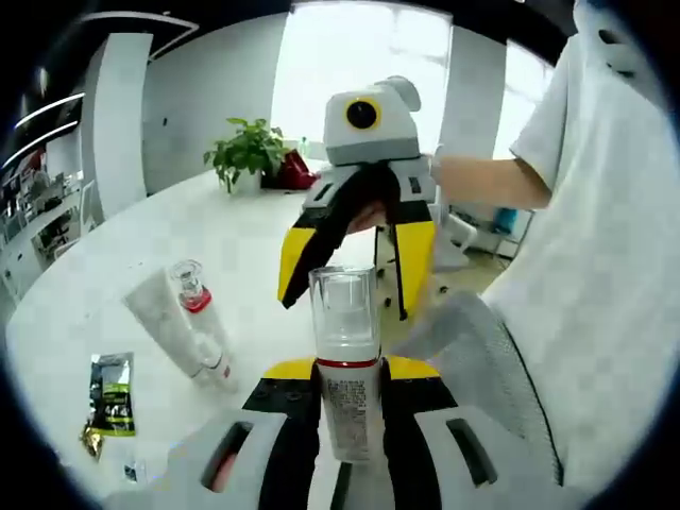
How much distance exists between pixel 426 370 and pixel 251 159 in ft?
3.030

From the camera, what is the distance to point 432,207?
0.122m

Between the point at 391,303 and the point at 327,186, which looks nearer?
the point at 327,186

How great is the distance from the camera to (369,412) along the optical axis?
87 mm

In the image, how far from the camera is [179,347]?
0.636ft

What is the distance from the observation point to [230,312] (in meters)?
0.370

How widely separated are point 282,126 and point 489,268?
2.730 m

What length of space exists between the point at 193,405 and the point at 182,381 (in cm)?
4.5

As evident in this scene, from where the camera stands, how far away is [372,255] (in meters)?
0.594

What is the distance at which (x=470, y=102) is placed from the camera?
1643mm

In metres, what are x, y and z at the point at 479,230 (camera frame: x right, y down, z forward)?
(1.380, -0.250, 1.998)

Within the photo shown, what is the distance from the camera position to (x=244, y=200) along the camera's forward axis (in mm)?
844

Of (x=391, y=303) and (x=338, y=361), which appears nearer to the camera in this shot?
(x=338, y=361)

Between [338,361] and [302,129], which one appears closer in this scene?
[338,361]

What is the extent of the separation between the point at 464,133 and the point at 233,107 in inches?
100.67

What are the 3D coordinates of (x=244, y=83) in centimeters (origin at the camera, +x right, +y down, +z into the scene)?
(-112.4, -192.7, 180.4)

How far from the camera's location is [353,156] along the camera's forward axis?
17.3 centimetres

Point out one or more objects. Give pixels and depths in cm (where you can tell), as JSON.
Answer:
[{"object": "white table", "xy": [128, 234]}, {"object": "white tube", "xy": [170, 319], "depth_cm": 18.4}, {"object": "potted plant", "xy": [247, 151], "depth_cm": 78.2}, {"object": "small red-collared bottle", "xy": [191, 287], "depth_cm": 21.6}, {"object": "skincare bottle", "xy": [345, 361], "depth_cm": 8.7}, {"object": "small dark sachet", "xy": [112, 395]}]
